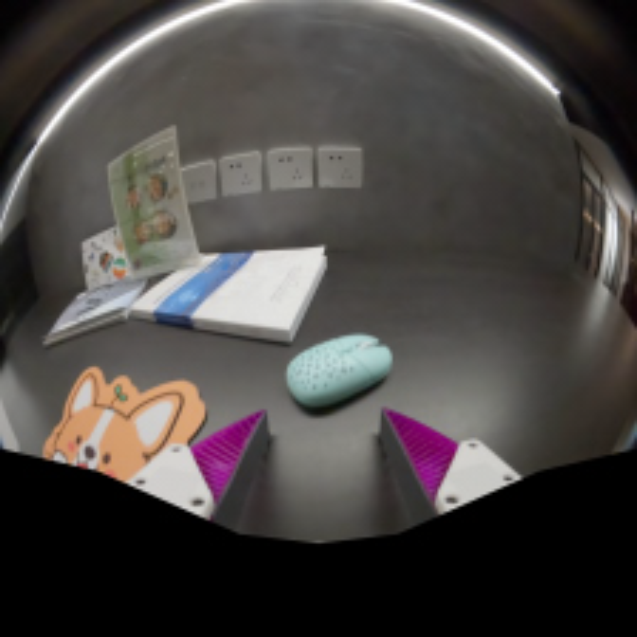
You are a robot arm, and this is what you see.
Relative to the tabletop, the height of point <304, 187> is 149 mm.
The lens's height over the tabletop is 191 mm.
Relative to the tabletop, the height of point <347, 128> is 283 mm.
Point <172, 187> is 196 mm above the tabletop.
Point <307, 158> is 214 mm above the tabletop.
